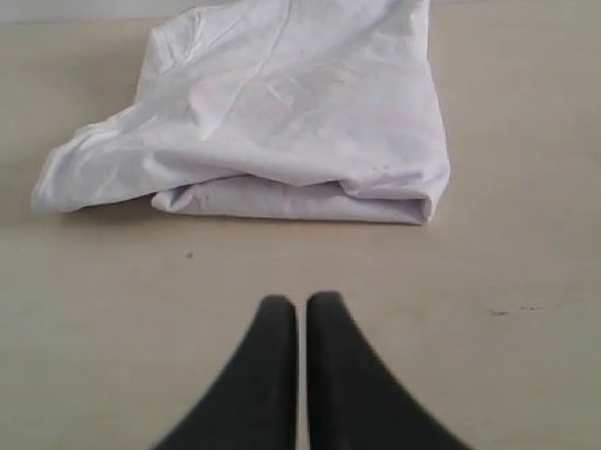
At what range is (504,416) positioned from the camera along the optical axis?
0.305 metres

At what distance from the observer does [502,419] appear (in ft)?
0.999

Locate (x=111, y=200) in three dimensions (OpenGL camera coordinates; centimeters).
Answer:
(-11.4, 1.5, -40.6)

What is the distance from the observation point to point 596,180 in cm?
41.7

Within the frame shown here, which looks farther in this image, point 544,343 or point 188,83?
point 188,83

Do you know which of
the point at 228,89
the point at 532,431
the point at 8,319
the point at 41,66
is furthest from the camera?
the point at 41,66

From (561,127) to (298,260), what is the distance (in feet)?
0.706

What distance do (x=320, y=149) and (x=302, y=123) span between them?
0.114ft

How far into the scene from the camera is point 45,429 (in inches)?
12.74

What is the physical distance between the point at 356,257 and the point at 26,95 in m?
0.356

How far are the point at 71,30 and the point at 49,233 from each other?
1.091 feet

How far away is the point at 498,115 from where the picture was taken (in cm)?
48.0

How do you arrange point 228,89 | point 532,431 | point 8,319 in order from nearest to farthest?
1. point 532,431
2. point 8,319
3. point 228,89

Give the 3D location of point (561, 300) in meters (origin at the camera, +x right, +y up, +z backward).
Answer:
(0.134, -0.038, -0.350)

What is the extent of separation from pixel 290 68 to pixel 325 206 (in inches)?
5.92

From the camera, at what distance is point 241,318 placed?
1.182 feet

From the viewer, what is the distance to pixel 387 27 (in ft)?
1.711

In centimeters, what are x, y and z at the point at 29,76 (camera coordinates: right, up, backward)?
(-24.8, 13.6, -60.4)

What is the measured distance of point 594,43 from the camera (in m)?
0.548

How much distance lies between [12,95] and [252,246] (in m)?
0.311

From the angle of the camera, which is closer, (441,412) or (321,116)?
(441,412)

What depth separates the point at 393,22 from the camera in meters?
0.528
